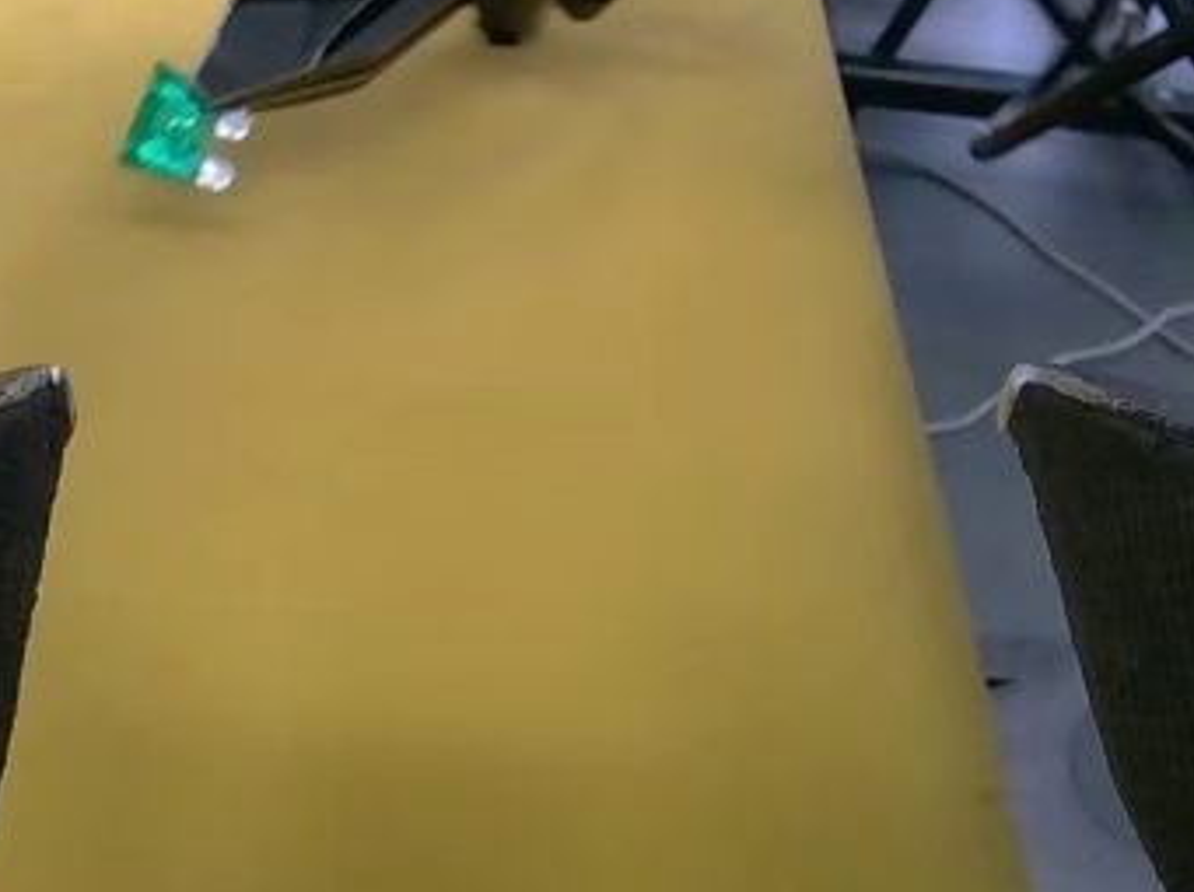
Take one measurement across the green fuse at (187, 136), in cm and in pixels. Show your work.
Physical size: about 1.5 cm
Opposite edges: (171, 180), (202, 98)
Apparent size = sqrt((202 - 171)^2 + (180 - 98)^2) = 88 px
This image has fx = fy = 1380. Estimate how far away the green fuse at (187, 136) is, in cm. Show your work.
Depth = focal length * physical size / apparent size = 1380 * 1.5 / 88 = 23.5 cm
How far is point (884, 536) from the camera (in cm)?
20.3
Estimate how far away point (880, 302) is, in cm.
24.7
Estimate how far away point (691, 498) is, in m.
0.207
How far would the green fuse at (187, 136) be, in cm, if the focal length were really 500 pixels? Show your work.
Depth = focal length * physical size / apparent size = 500 * 1.5 / 88 = 8.5 cm
